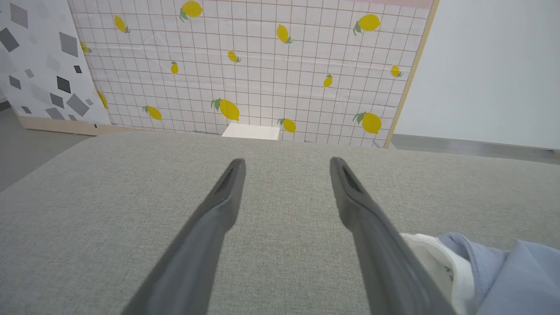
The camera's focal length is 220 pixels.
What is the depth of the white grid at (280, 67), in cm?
78.0
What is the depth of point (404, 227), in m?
0.228
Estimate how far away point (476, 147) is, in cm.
101.4
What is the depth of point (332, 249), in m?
0.204
